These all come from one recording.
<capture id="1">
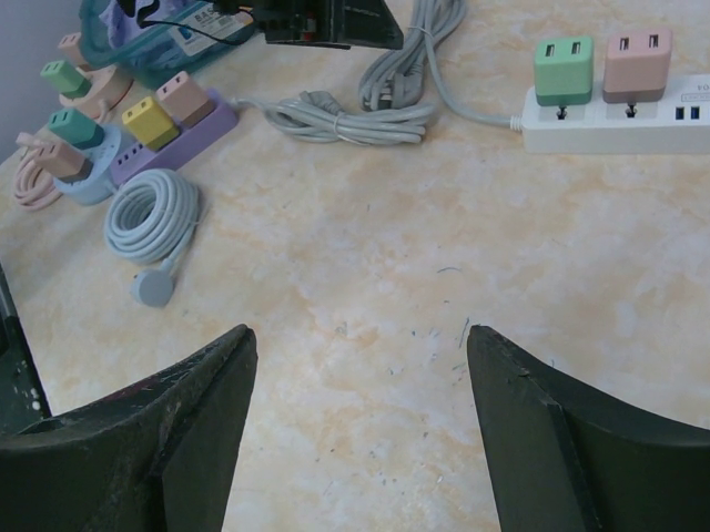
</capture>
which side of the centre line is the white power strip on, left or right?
right
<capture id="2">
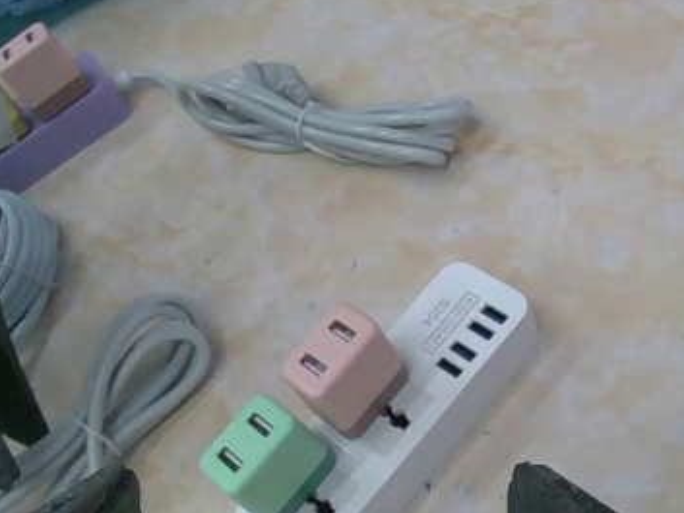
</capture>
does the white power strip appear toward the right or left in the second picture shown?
right
